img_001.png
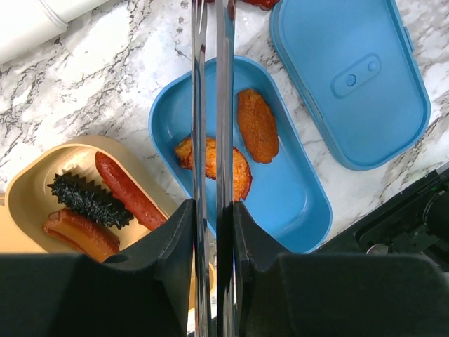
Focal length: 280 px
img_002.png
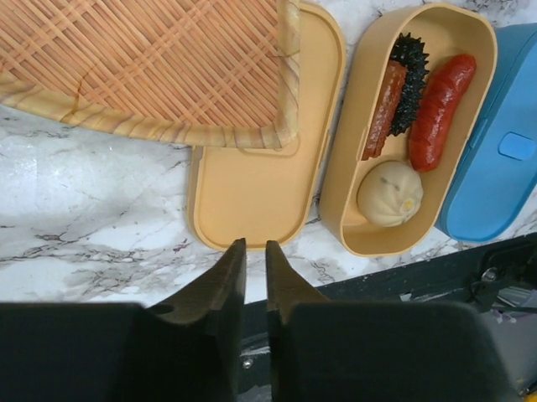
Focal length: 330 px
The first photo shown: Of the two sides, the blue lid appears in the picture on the right.
